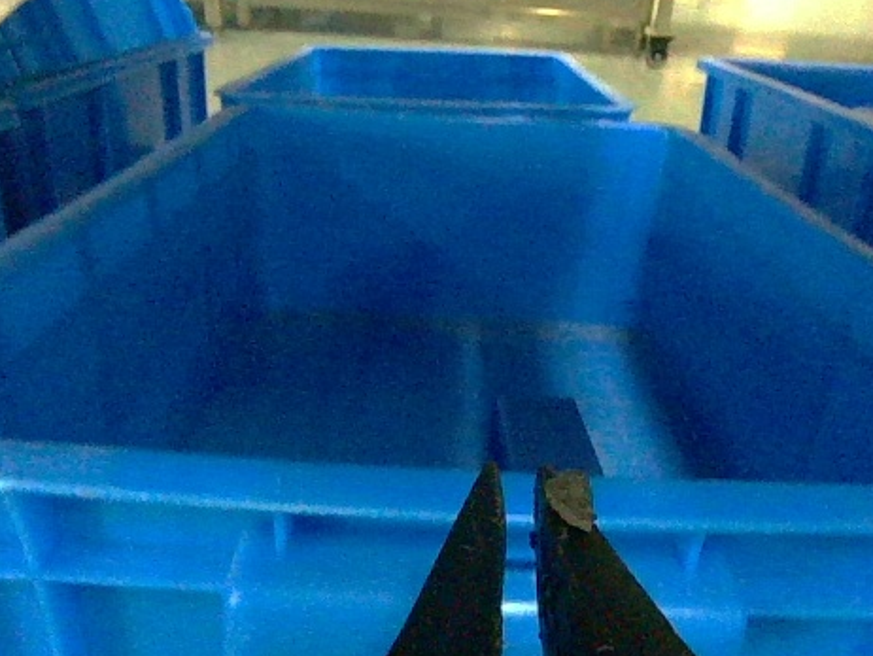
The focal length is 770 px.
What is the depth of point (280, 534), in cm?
15.1
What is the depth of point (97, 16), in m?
0.66
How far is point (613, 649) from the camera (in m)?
0.07
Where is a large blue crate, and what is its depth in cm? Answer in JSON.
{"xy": [473, 82], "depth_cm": 94.0}
